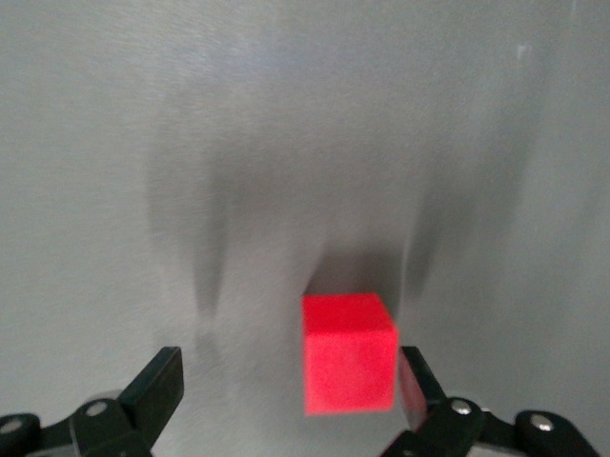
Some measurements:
> What's the distance from my viewpoint to pixel 165,23 (cm)? Format: JSON
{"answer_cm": 12.8}
> Find the red cube and give the pixel. Format: JSON
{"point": [348, 352]}
> What's the distance to pixel 280,228 from the camera position (cm)? Format: JSON
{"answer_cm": 14.8}
